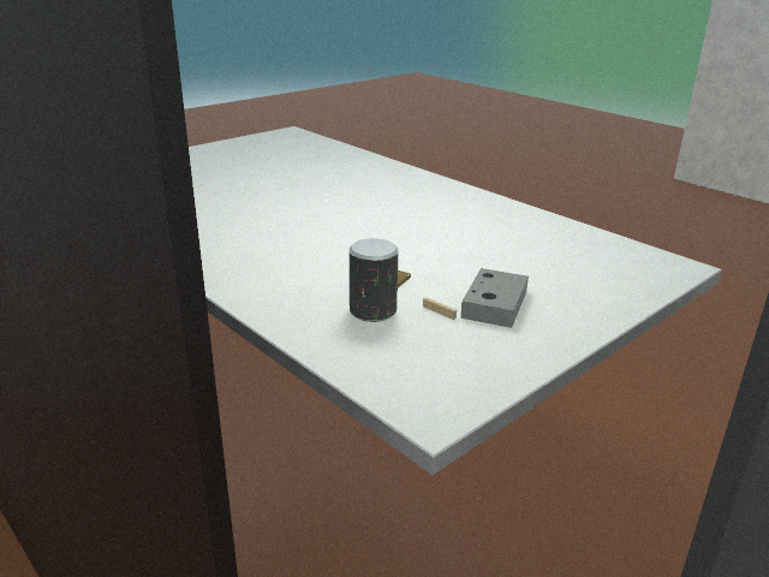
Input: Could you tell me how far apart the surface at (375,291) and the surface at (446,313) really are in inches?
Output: 4.8
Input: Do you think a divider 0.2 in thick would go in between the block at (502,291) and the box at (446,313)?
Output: yes
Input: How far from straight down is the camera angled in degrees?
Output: 63
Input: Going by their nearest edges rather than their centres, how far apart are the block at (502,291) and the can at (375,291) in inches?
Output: 3.9
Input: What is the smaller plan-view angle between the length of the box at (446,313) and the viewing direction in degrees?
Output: 49
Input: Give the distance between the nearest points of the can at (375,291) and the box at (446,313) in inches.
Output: 1.7
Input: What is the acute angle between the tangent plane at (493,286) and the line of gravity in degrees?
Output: 89
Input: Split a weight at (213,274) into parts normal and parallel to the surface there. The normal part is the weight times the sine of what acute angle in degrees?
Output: 90
